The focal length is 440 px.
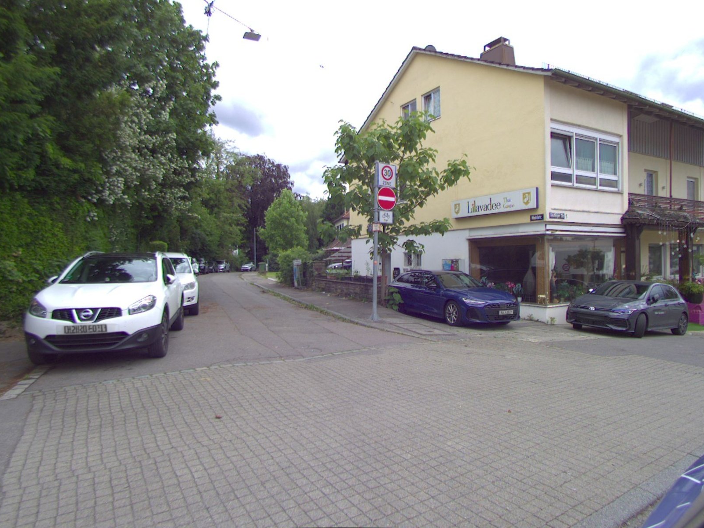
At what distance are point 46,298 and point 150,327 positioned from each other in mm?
1366

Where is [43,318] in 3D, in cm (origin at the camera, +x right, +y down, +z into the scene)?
(-404, 69, 567)

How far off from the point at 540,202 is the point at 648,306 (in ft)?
12.6

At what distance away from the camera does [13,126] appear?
6743 mm

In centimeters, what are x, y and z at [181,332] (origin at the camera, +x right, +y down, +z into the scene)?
(-341, 133, 872)

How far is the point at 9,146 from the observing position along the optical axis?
769 centimetres

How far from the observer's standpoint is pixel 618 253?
15.3 m

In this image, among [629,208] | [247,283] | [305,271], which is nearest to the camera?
[629,208]

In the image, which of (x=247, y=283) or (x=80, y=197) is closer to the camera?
(x=80, y=197)

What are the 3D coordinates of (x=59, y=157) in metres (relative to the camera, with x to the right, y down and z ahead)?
(-5.86, -2.05, 8.62)

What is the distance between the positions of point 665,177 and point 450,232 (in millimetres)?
10767

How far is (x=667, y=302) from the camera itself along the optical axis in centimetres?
1198

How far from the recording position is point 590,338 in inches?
397

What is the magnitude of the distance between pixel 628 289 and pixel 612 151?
4857 mm

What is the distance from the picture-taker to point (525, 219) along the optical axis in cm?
1357

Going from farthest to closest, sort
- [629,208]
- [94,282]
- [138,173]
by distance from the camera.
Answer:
[629,208], [138,173], [94,282]

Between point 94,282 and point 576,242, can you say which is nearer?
point 94,282

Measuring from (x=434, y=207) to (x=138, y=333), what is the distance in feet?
42.9

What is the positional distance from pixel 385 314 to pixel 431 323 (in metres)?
1.36

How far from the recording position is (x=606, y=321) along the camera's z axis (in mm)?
11444

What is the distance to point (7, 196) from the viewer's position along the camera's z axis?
7886 mm

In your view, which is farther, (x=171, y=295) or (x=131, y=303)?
(x=171, y=295)

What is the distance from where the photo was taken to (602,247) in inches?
584
